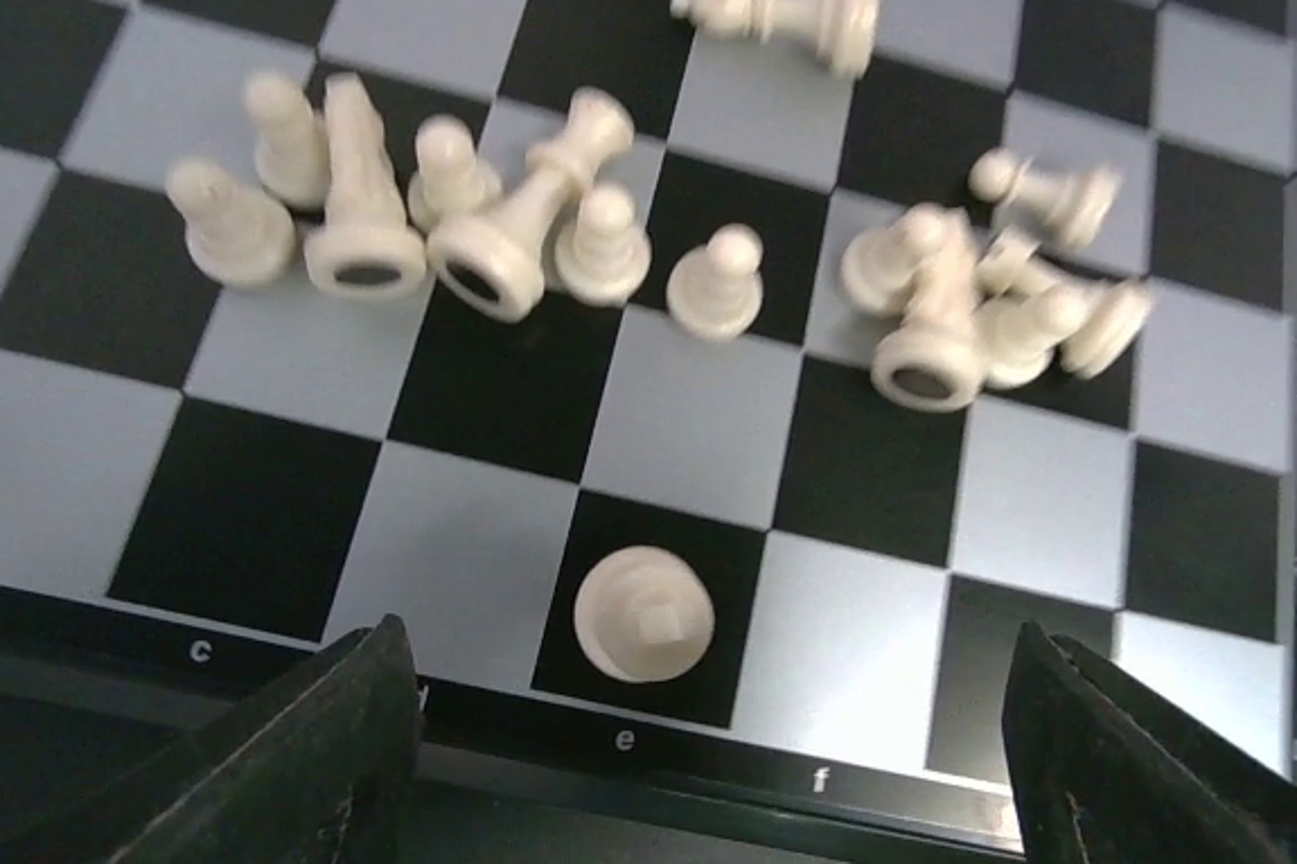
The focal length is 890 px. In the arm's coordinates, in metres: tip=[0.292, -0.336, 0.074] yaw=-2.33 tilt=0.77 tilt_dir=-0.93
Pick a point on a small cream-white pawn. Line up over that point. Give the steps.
Small cream-white pawn: at (603, 247)
Where the gripper would land: (675, 674)
Offset right in the image: about -0.015 m
Offset up in the image: about 0.063 m
Image right, in the arm's axes = (cos(yaw), sin(yaw)) = (cos(-2.33), sin(-2.33)) = (-0.688, -0.725)
Image up, in the arm's axes = (-sin(yaw), cos(yaw)) = (0.725, -0.688)
Move = offset right * image right + offset up * image up = -0.015 * (-0.688, -0.725) + 0.063 * (0.725, -0.688) = (0.056, -0.032) m
Goal = tip + move = (0.292, -0.336) + (0.056, -0.032) = (0.348, -0.368) m
Distance to move = sqrt(0.056^2 + (-0.032)^2) = 0.064 m
Lined up before the move (within 0.02 m)? 0.064 >= 0.02, so no
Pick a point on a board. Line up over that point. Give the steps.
Board: at (233, 477)
Where the gripper would land: (675, 674)
Offset right in the image: about -0.068 m
Offset up in the image: about 0.028 m
Image right, in the arm's axes = (cos(yaw), sin(yaw)) = (cos(-2.33), sin(-2.33)) = (-0.688, -0.725)
Image up, in the arm's axes = (-sin(yaw), cos(yaw)) = (0.725, -0.688)
Move = offset right * image right + offset up * image up = -0.068 * (-0.688, -0.725) + 0.028 * (0.725, -0.688) = (0.067, 0.030) m
Goal = tip + move = (0.292, -0.336) + (0.067, 0.030) = (0.359, -0.306) m
Distance to move = sqrt(0.067^2 + 0.030^2) = 0.073 m
Lined up before the move (within 0.02 m)? 0.073 >= 0.02, so no
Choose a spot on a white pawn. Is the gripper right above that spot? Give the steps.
White pawn: at (237, 228)
Where the gripper would land: (675, 674)
Offset right in the image: about -0.068 m
Offset up in the image: about 0.062 m
Image right, in the arm's axes = (cos(yaw), sin(yaw)) = (cos(-2.33), sin(-2.33)) = (-0.688, -0.725)
Image up, in the arm's axes = (-sin(yaw), cos(yaw)) = (0.725, -0.688)
Move = offset right * image right + offset up * image up = -0.068 * (-0.688, -0.725) + 0.062 * (0.725, -0.688) = (0.092, 0.007) m
Goal = tip + move = (0.292, -0.336) + (0.092, 0.007) = (0.384, -0.329) m
Distance to move = sqrt(0.092^2 + 0.007^2) = 0.092 m
Lined up (within 0.02 m)? 0.092 >= 0.02, so no
